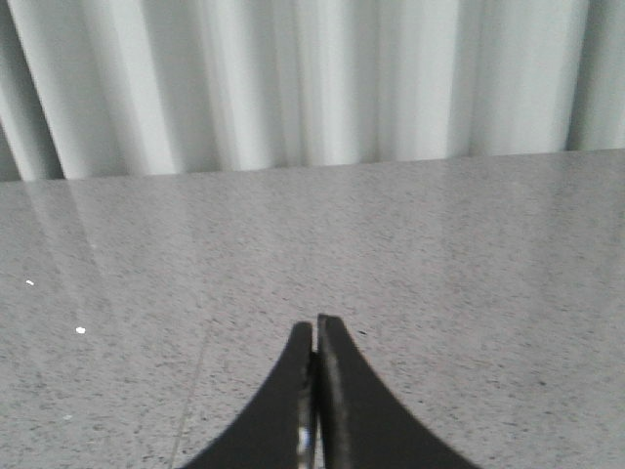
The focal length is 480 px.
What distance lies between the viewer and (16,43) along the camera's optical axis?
64.0 cm

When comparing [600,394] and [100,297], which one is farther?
[100,297]

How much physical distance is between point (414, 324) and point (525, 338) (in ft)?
0.267

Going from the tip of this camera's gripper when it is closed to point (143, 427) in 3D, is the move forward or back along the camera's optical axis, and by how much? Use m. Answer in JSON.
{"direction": "forward", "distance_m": 0.195}

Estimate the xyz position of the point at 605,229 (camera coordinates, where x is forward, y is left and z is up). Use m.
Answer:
(0.498, -0.304, -0.006)

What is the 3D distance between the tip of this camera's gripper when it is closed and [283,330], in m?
0.276

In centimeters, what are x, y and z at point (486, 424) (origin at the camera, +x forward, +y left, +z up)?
(30.0, -11.0, -12.4)

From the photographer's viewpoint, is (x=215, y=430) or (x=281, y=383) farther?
(x=215, y=430)

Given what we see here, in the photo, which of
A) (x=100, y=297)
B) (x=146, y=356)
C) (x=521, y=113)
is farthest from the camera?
(x=521, y=113)

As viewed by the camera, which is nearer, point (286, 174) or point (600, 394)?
point (600, 394)

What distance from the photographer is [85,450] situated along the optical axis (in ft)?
0.980

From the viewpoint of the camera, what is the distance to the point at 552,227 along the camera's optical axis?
0.508 m

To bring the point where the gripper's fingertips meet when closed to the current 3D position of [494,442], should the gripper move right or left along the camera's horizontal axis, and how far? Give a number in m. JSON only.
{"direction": "right", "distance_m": 0.107}

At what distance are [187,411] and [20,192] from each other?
1.638 ft

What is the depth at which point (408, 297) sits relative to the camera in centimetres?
41.5

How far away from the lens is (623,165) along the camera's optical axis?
64.1 cm

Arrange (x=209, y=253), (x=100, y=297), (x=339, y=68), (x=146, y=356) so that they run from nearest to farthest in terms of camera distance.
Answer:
(x=146, y=356)
(x=100, y=297)
(x=209, y=253)
(x=339, y=68)

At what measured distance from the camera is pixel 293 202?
59.6cm

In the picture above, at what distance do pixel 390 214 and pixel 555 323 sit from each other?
220 mm

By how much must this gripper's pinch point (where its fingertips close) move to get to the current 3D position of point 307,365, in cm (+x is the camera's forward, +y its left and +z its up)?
(-2.6, 0.3, 0.5)

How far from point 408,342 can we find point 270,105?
1.358 feet

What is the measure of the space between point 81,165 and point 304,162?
32.4 cm

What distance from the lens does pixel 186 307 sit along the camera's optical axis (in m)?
0.420

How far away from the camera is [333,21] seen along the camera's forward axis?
0.600 metres

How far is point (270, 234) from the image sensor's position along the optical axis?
526 millimetres

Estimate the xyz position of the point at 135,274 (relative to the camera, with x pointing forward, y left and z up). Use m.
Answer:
(0.472, 0.170, -0.050)

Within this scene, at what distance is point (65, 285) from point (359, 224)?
0.997ft
